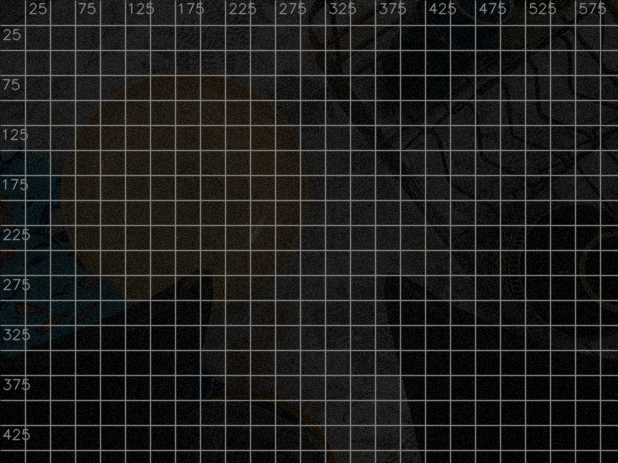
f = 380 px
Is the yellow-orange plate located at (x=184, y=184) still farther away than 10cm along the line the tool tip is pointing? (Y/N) Y.
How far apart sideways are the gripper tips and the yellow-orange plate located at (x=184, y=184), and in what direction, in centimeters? 10.0cm left.
